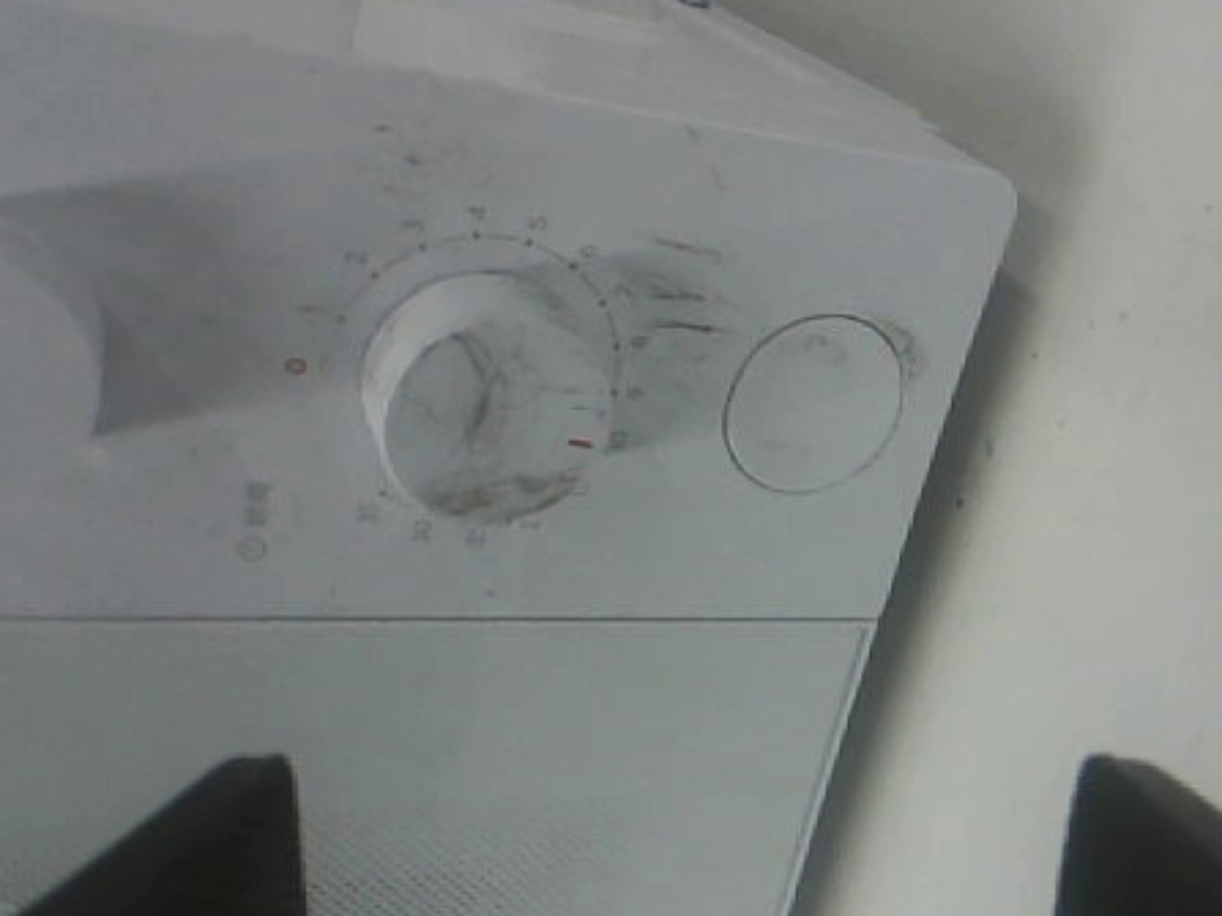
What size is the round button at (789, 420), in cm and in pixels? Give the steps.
Physical size ~ 3.5 cm
Opposite edges: (733, 458), (894, 350)
Size in pixels = sqrt((894 - 733)**2 + (458 - 350)**2) = 194 px
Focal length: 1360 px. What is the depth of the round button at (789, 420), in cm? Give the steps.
Depth = focal length * physical size / size in pixels = 1360 * 3.5 / 194 = 24.5 cm
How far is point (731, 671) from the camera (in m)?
0.27
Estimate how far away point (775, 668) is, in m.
0.27
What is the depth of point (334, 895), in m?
0.26
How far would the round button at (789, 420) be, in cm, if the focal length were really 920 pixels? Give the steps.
Depth = focal length * physical size / size in pixels = 920 * 3.5 / 194 = 16.6 cm
